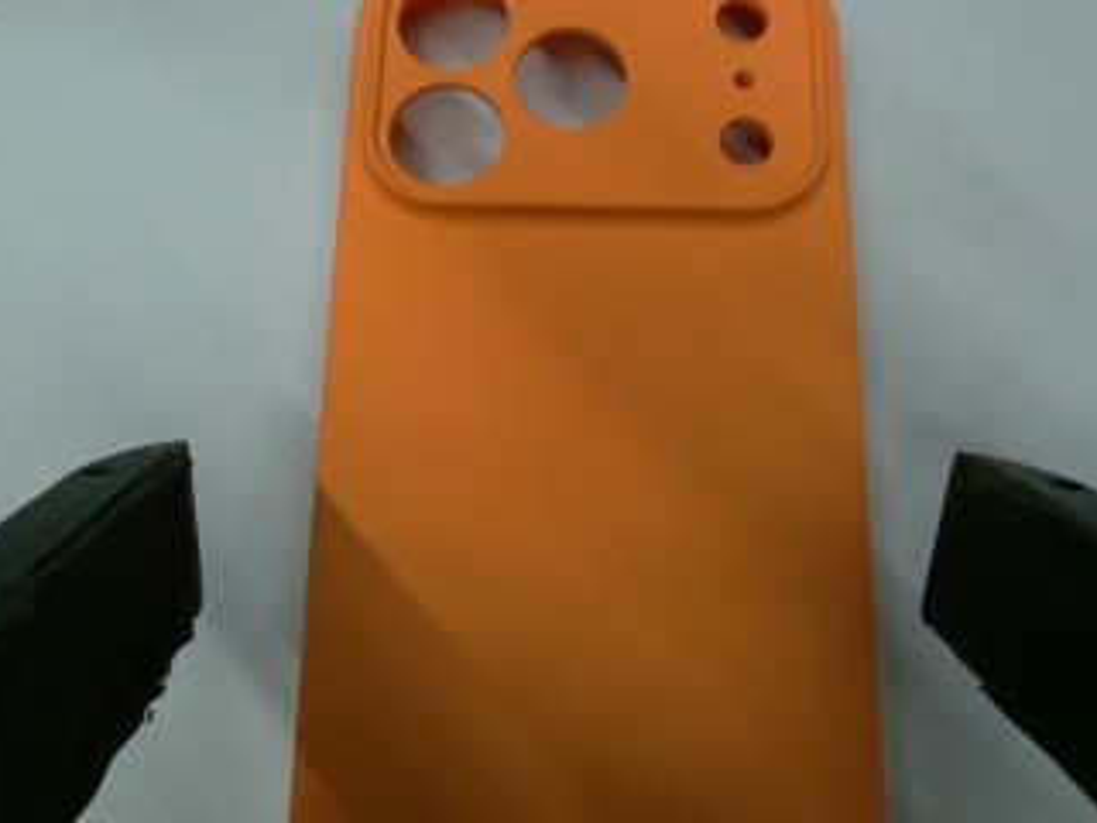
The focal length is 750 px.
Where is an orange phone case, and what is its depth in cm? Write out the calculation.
Position in the image: (591, 478)
Opposite edges: (323, 411), (858, 411)
Size in pixels = 858 - 323 = 535 px
Physical size ~ 7.2 cm
Depth = focal length * physical size / size in pixels = 750 * 7.2 / 535 = 10.1 cm
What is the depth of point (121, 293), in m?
0.12
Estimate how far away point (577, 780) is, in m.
0.09
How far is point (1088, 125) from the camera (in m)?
0.12
